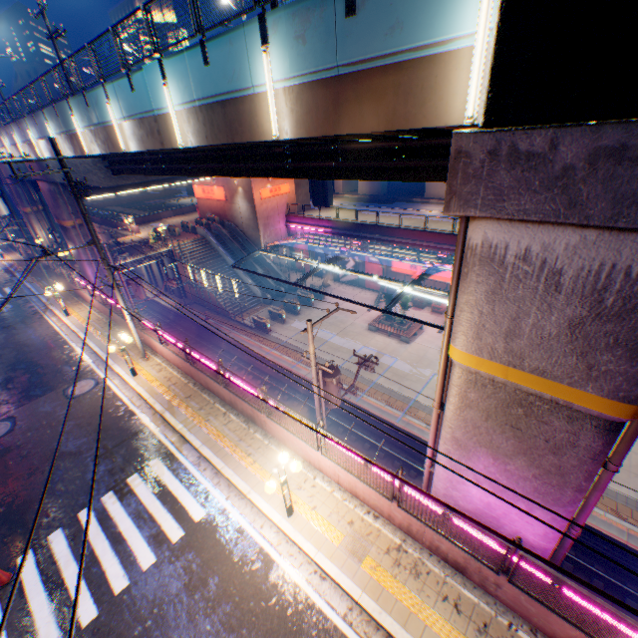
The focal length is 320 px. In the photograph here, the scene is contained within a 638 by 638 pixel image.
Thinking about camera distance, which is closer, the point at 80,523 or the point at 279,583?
the point at 279,583

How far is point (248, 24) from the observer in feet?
25.2

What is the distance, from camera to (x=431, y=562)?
311 inches

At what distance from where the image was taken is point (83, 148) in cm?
1767

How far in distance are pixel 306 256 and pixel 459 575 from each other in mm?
35194

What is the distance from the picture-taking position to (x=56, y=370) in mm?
16625

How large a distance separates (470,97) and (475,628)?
10514 millimetres

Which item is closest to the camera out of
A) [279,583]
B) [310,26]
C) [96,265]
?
[310,26]

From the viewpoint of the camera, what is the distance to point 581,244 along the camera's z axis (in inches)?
189

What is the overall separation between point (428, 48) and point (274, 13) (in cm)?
389

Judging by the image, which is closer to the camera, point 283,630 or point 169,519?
point 283,630

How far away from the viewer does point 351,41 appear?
250 inches

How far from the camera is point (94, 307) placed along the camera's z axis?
2248 cm

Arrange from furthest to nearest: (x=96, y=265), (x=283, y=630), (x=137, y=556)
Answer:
(x=96, y=265) > (x=137, y=556) > (x=283, y=630)

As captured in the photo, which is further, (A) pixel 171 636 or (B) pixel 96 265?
(B) pixel 96 265

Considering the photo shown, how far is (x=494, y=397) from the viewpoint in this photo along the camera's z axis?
6906 mm

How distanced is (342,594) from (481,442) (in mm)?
4957

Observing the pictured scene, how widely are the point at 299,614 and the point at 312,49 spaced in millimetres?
12733

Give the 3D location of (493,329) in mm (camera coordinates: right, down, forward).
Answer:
(3415, 204, 6227)

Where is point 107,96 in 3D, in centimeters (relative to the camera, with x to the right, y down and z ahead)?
(-892, -939, 1344)

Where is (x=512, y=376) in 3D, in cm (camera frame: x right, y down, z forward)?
(388, 115, 638)

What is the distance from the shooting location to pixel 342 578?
306 inches

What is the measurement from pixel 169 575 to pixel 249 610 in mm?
2354
